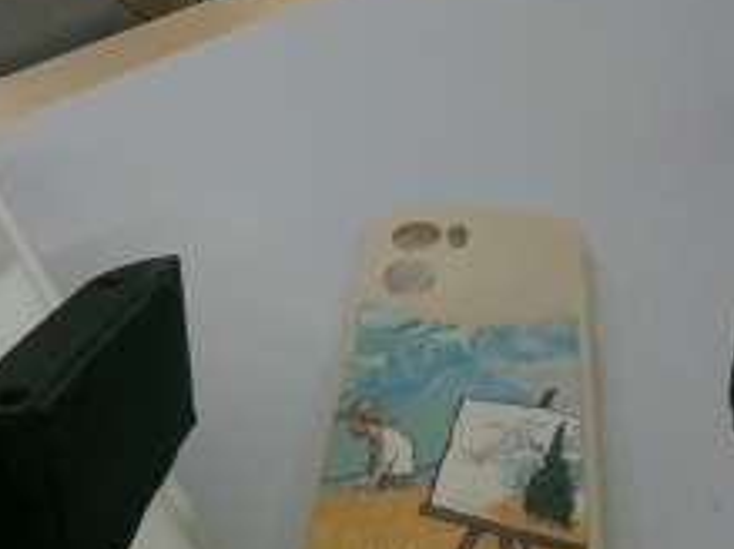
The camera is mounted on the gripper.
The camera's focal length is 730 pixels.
Estimate the camera's range to the surface at (x=55, y=25). (in centimeters) -> Roughly 201.8 centimetres.
what depth is the surface at (x=149, y=309) at
(in centimeters) -> Roughly 8.6 centimetres.
the surface at (x=507, y=363) or the surface at (x=31, y=142) nearer to camera -> The surface at (x=507, y=363).
Could you estimate how far the surface at (x=246, y=353) is from the camera? (in centimeters) -> Roughly 25.6 centimetres.
Can you tell how far the surface at (x=326, y=436) is from the camera? (in centimeters) -> Roughly 22.3 centimetres.
What's the depth to the surface at (x=718, y=128)? (in centimeters) -> Roughly 32.6 centimetres.
What's the 3D distance the surface at (x=31, y=142) to the surface at (x=718, y=128)? (in centimeters) -> Roughly 33.3 centimetres.
